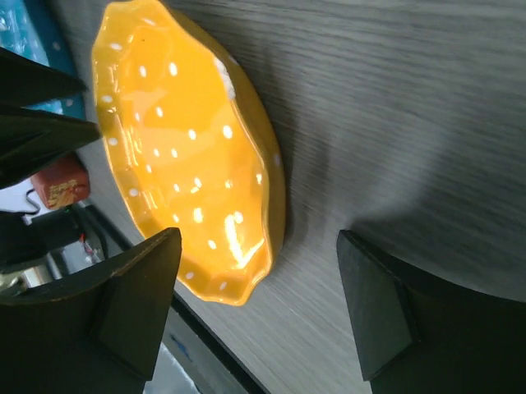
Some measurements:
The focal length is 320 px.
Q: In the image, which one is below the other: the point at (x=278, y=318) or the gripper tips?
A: In the image, the point at (x=278, y=318) is below the gripper tips.
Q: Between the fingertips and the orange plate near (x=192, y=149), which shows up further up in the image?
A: The orange plate near (x=192, y=149) is further up in the image.
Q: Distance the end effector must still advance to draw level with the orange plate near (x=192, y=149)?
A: 7.0 cm more.
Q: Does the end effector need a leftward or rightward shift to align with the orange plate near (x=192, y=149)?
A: The orange plate near (x=192, y=149)? left.
